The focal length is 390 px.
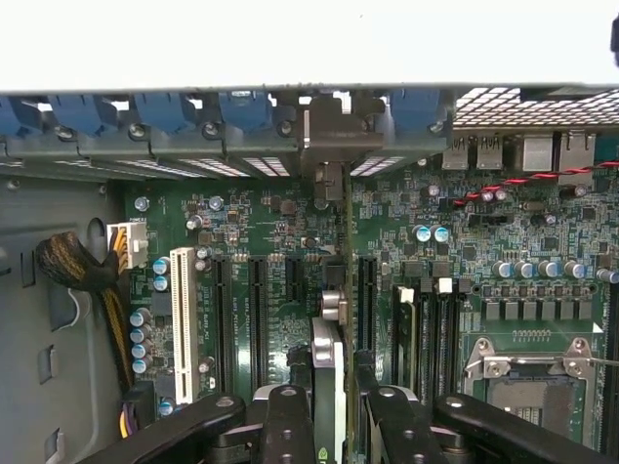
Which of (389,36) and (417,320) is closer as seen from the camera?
(389,36)

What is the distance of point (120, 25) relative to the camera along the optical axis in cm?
6.2

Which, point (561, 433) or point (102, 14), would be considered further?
point (561, 433)

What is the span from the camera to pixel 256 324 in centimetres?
21.8

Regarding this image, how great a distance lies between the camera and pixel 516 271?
0.215m

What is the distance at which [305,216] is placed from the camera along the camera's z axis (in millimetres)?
215

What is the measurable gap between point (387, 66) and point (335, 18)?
0.012m

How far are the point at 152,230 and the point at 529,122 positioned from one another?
0.197 meters

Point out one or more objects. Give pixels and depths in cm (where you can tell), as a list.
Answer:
- gpu (327, 360)
- processor socket (529, 363): 21.7 cm
- motherboard (261, 217): 21.5 cm

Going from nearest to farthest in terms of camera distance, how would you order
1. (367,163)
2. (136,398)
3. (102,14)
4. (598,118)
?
(102,14) → (367,163) → (598,118) → (136,398)

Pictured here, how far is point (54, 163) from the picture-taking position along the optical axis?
121 millimetres

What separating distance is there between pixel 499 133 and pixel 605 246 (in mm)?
99

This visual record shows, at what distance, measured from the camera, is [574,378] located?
0.722ft

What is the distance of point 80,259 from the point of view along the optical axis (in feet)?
0.502

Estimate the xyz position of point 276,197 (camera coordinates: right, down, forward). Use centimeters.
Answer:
(-1.8, -1.9, 21.5)

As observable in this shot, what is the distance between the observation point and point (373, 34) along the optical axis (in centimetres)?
6.3

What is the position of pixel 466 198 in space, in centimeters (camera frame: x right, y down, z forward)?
(7.9, -1.7, 19.4)

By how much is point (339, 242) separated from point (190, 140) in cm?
12.4
